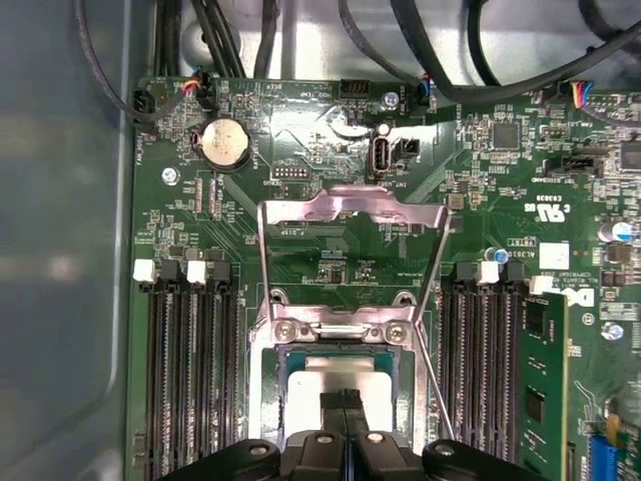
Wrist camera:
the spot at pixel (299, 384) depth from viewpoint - 16.3 cm
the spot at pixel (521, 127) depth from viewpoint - 17.5 cm
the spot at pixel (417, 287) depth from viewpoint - 17.2 cm
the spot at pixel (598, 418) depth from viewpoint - 17.3 cm
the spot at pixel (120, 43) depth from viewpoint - 16.2 cm
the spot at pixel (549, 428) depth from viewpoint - 14.6 cm
